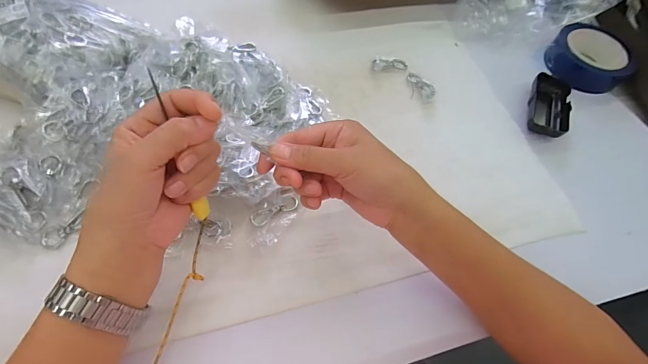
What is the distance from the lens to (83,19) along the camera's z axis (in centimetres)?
41.7

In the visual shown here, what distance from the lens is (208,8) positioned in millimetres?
535

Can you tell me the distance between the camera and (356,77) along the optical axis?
0.49m

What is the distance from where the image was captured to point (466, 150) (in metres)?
0.44

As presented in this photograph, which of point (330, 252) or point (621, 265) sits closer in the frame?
point (330, 252)

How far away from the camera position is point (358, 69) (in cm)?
49.8

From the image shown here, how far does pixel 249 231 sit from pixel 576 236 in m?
0.43

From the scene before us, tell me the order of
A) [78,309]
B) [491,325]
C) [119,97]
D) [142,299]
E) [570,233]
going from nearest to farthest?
[78,309], [142,299], [491,325], [119,97], [570,233]

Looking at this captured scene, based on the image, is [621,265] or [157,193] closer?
[157,193]

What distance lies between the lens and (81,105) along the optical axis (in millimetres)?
366

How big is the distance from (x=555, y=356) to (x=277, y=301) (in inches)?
9.96

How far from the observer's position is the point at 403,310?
335 millimetres

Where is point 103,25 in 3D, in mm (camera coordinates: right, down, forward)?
(-278, -199, 428)

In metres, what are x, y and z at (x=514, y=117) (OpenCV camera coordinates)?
(0.271, -0.091, 0.480)

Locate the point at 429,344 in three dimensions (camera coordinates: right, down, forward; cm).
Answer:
(10.1, 15.6, 32.5)

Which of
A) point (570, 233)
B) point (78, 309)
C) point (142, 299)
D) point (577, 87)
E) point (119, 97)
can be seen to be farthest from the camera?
point (577, 87)

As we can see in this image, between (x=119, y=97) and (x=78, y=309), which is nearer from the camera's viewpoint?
(x=78, y=309)

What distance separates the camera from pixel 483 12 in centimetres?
55.2

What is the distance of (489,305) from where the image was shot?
30.7 cm

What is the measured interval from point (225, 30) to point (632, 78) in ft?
2.07

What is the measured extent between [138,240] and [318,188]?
14.8cm

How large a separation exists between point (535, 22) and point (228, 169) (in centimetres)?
57.9

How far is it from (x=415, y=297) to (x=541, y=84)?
1.289 ft
